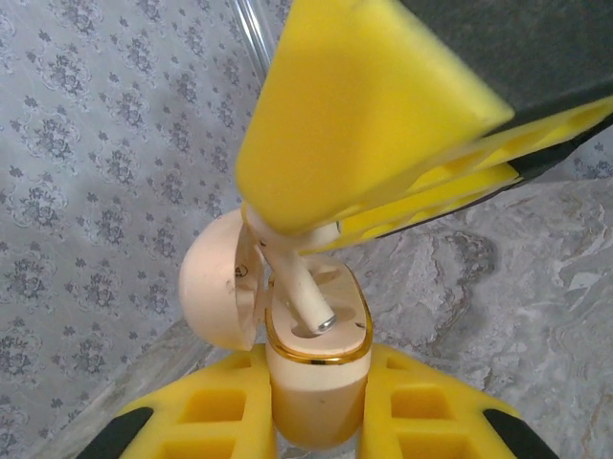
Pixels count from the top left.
Okay, pixel (x=102, y=32) versus pixel (x=581, y=366): which one's closer to the camera?
Looks like pixel (x=581, y=366).
which is deeper pixel (x=458, y=254) or pixel (x=521, y=430)
It would be pixel (x=458, y=254).
closest to cam between pixel (x=487, y=426) and pixel (x=92, y=69)?
Pixel (x=487, y=426), by the look of it.
Say whether pixel (x=131, y=248) is located less than 25 cm from the camera that shot this.
No
For the log: distance between pixel (x=131, y=248) and pixel (x=581, y=366)? Roughly is fine.
Estimated: 54 cm.
how far apart pixel (x=102, y=32) and pixel (x=521, y=430)
Roughly is fine.
Roughly 64 cm.
